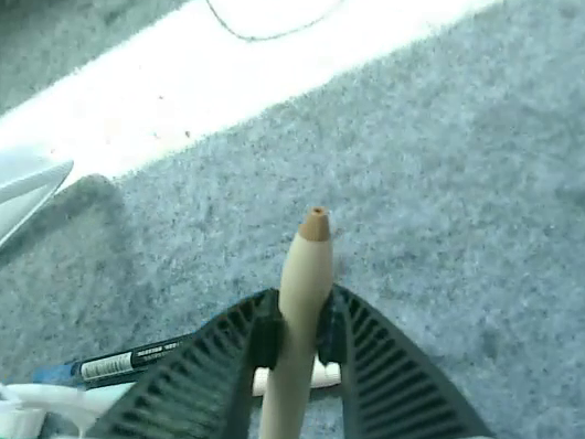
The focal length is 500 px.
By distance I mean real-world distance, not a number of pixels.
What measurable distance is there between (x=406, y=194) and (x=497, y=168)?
0.033m

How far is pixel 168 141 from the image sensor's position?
0.250 meters

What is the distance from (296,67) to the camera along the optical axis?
0.224 metres

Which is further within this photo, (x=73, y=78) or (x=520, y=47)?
(x=73, y=78)

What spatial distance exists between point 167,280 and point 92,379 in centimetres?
5.2

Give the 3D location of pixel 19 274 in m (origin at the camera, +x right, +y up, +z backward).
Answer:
(-0.143, -0.029, -0.275)

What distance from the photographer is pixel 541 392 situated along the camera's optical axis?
15.0 cm

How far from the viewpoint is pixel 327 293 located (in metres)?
0.121

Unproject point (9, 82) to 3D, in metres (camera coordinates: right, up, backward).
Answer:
(-0.178, 0.087, -0.326)

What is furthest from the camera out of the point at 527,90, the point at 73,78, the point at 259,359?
the point at 73,78

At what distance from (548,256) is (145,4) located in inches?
9.73

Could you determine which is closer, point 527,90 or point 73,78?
point 527,90

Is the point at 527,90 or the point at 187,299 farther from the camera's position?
the point at 187,299

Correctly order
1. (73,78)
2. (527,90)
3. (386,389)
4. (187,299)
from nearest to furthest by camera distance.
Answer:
(386,389), (527,90), (187,299), (73,78)

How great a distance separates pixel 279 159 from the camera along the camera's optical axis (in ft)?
0.708

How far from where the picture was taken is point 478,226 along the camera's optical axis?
0.557 ft

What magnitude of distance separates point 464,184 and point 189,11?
17.7cm

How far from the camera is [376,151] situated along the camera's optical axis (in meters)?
0.195

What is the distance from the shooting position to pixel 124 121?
26.8 centimetres

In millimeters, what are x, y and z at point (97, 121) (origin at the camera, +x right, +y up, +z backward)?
(-105, 53, -277)

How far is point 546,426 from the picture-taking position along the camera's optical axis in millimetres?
147

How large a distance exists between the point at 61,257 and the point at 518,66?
230 mm

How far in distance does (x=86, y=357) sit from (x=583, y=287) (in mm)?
209
